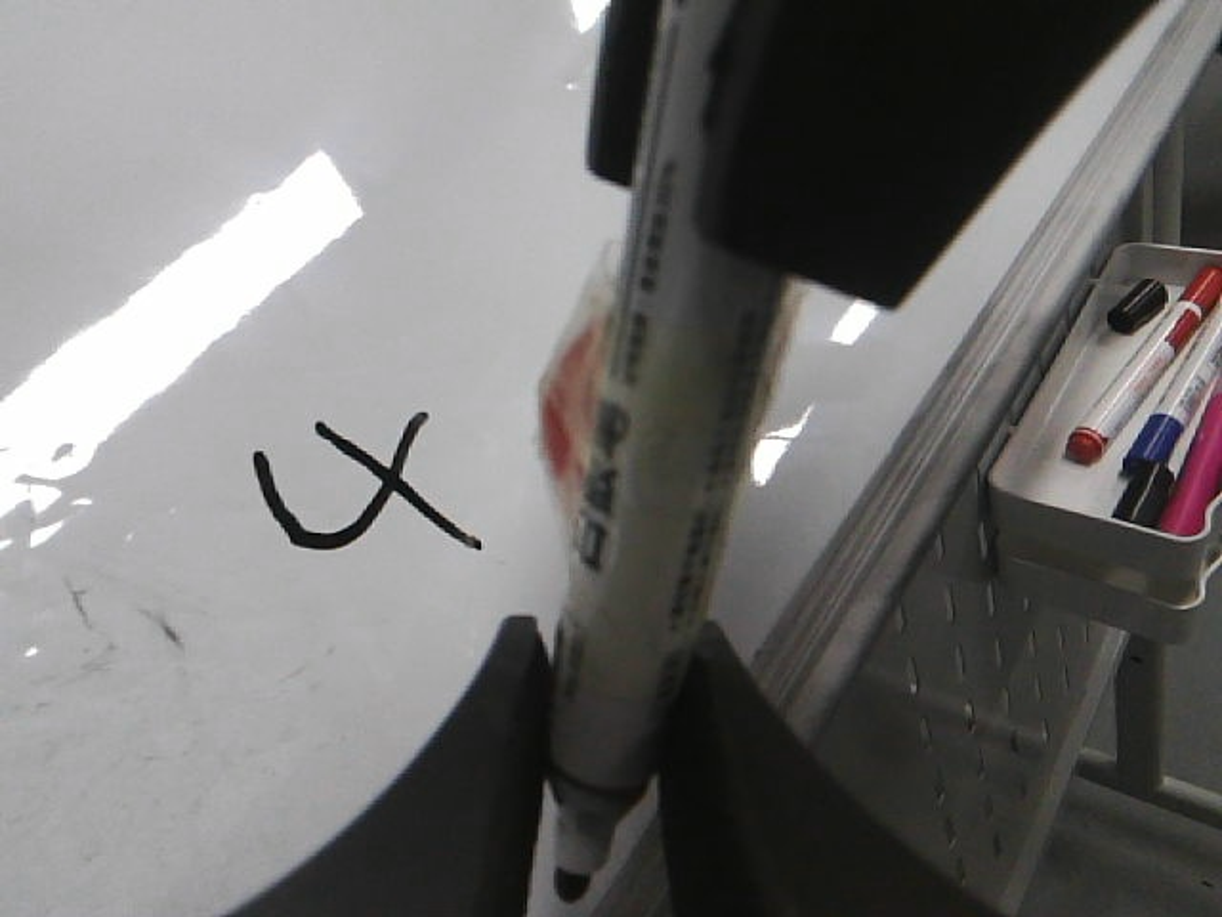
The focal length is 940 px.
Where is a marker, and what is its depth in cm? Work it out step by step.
Pixel: (697, 325)
Edges: (592, 440), (743, 466)
Apparent size = sqrt((743 - 592)^2 + (466 - 440)^2) = 153 px
Actual size: about 1.5 cm
Distance from the camera = focal length * actual size / apparent size = 940 * 1.5 / 153 = 9.2 cm
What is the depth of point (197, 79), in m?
0.23
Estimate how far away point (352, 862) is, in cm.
6.7
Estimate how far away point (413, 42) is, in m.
0.25
